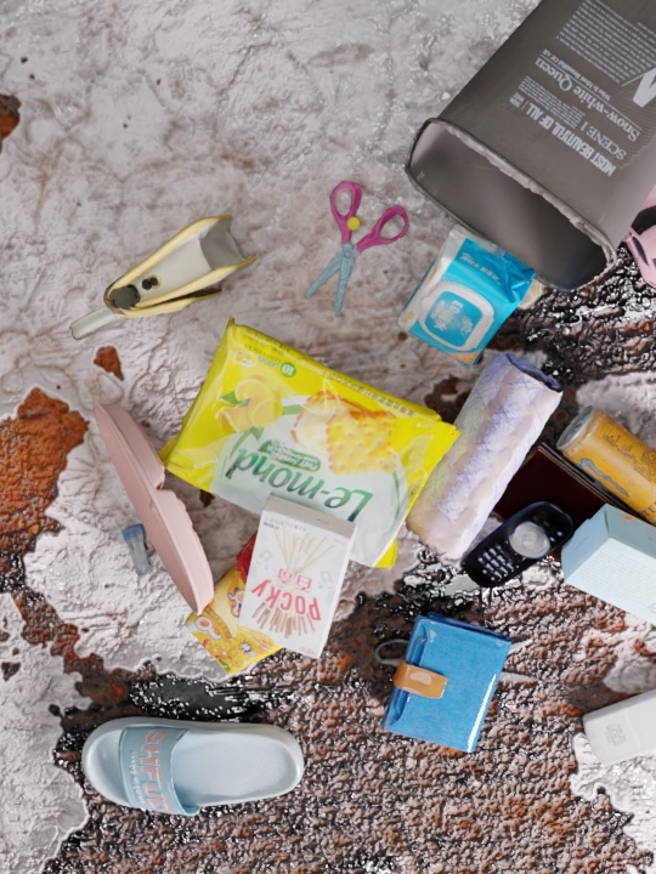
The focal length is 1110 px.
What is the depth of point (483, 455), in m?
1.035
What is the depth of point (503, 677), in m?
1.179
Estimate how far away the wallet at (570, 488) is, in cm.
111.7
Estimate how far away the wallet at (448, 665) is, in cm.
116.2
